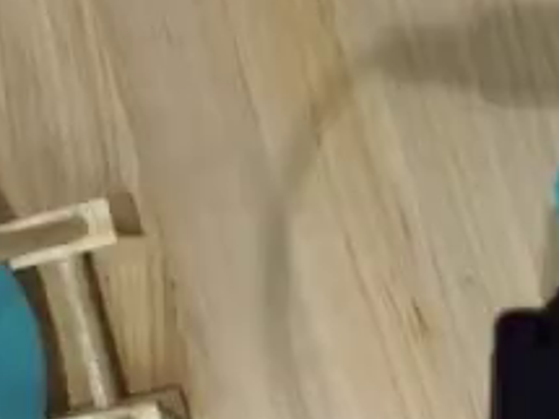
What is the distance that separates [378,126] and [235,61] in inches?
2.06

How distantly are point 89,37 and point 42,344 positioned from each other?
10.6cm

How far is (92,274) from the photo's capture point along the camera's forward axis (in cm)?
34.3

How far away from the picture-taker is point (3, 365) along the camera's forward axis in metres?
0.333

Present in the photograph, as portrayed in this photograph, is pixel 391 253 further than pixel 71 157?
No

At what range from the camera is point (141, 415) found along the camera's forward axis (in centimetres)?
32.1

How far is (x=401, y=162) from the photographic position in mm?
292

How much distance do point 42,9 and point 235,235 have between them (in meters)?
0.101

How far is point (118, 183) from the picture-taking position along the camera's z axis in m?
0.336

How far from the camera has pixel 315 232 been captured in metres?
0.307

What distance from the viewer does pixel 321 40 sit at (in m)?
0.300

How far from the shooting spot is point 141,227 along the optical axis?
1.096 ft

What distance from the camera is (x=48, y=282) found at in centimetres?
34.5

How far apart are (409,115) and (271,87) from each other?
4.7cm

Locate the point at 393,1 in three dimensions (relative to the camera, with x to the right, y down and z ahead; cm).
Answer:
(3.5, -6.4, 28.8)

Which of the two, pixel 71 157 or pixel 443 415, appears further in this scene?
pixel 71 157

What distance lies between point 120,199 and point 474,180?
4.73 inches

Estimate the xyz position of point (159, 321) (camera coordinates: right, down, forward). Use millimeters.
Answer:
(-39, 38, 335)

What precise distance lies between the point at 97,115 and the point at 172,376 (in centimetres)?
9.1

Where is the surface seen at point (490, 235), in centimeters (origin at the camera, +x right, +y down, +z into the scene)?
(6.4, 0.8, 28.3)
